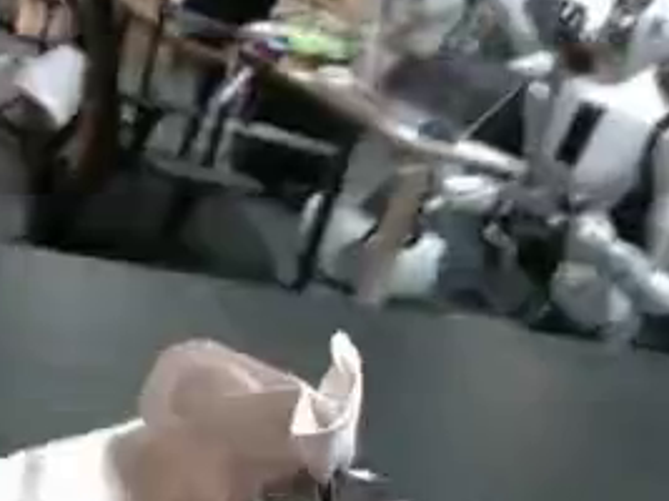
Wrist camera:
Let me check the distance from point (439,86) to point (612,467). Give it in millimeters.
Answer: 1814 millimeters.
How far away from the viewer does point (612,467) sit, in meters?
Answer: 0.563 meters.
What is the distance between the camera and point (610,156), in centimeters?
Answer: 224.5 centimeters.
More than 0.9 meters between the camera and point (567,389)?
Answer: No.
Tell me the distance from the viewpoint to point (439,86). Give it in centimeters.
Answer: 227.7 centimeters.
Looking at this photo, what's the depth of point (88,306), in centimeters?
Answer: 53.1 centimeters.
